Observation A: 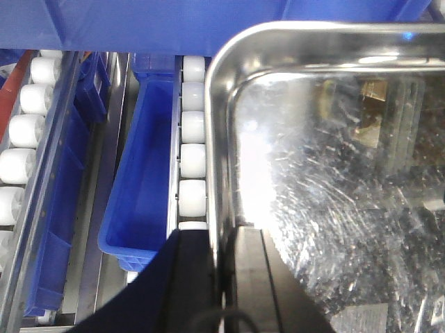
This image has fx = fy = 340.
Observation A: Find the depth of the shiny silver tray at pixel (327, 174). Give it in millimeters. 172
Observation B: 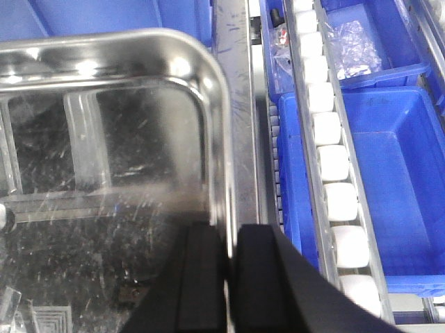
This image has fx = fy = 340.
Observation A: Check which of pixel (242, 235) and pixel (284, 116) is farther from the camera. pixel (284, 116)
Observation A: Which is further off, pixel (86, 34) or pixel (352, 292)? pixel (86, 34)
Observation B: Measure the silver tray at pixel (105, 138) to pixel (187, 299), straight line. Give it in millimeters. 121
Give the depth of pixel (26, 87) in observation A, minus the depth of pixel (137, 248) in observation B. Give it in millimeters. 165
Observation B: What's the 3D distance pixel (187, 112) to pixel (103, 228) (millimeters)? 72
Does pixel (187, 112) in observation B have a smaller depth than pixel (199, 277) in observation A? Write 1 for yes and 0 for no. 0
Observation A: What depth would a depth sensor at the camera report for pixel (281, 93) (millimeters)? 180
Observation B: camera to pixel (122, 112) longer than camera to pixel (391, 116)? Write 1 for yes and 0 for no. 0
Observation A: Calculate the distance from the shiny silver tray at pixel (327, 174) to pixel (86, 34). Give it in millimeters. 245
